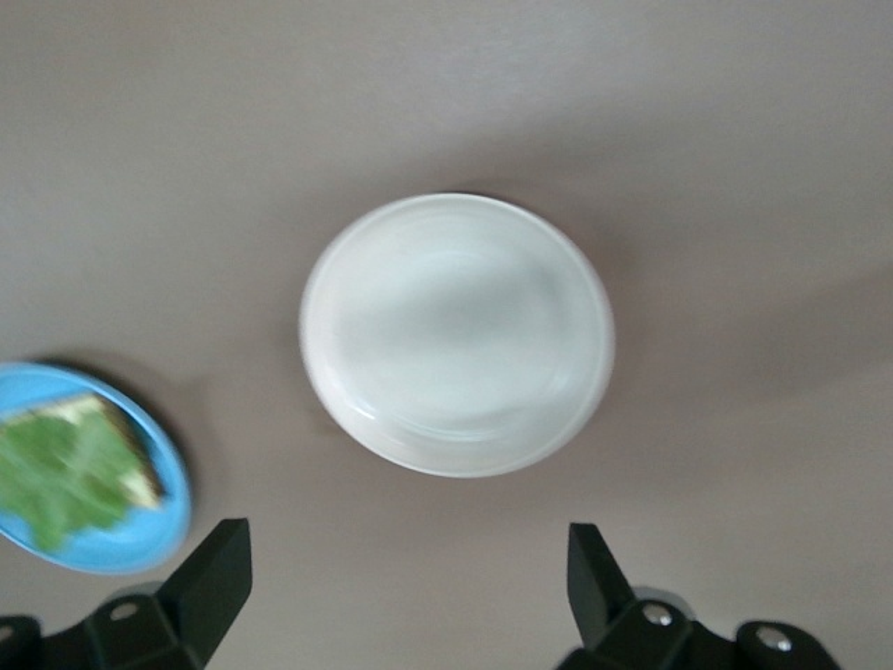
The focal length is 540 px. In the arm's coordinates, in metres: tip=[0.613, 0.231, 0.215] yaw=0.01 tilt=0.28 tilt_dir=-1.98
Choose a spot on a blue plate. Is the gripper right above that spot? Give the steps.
Blue plate: pixel (144, 540)
Where the gripper would land: (465, 312)
Error right in the picture: about -0.276 m
Error up in the picture: about -0.209 m
Picture right, in the arm's axes = (cos(yaw), sin(yaw)) = (cos(0.01), sin(0.01)) = (1.000, 0.010)
Picture up, in the arm's axes = (-sin(yaw), cos(yaw)) = (-0.010, 1.000)
Move = error right * picture right + error up * picture up = -0.276 * (1.000, 0.010) + (-0.209) * (-0.010, 1.000) = (-0.274, -0.212) m
Goal = tip + move = (0.613, 0.231) + (-0.274, -0.212) = (0.339, 0.019) m
Length of the move = sqrt((-0.274)^2 + (-0.212)^2) = 0.346 m
Lined up (within 0.02 m)? 0.346 >= 0.02, so no
